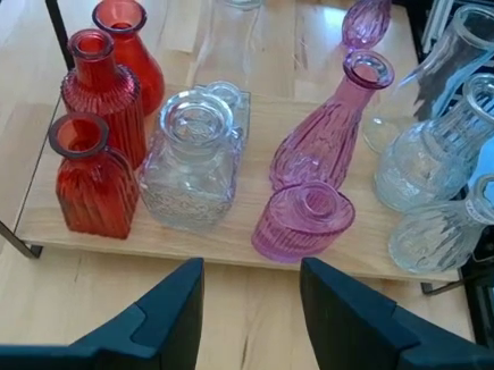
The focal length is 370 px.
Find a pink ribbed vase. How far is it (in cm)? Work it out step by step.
Position in the image: (366, 23)
Edge pixels: (343, 24), (388, 24)
Apparent size = 388 - 343 = 45 px
Real size ≈ 5.9 cm
Distance = focal length · real size / apparent size = 370 · 5.9 / 45 = 48.5 cm
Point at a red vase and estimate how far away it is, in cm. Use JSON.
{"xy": [101, 85], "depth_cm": 26.0}
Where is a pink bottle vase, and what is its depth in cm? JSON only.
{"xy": [308, 216], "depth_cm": 27.0}
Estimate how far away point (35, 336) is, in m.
0.319
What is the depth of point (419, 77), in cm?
34.5
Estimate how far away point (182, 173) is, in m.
0.242
